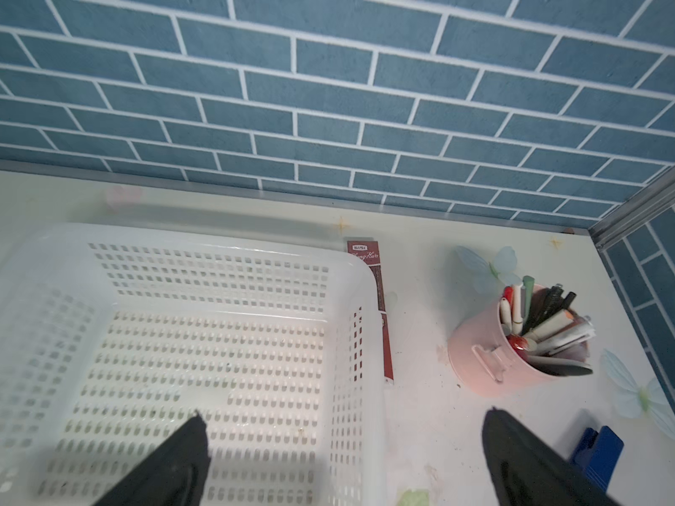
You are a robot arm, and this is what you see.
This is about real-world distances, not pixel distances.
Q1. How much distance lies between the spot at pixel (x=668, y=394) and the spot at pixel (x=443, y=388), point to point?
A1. ~15.9 inches.

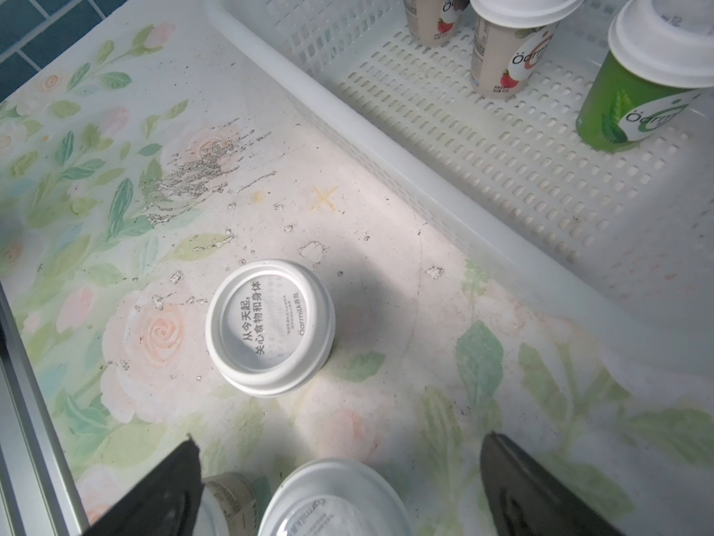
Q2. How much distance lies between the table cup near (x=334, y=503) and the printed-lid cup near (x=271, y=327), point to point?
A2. ~3.2 inches.

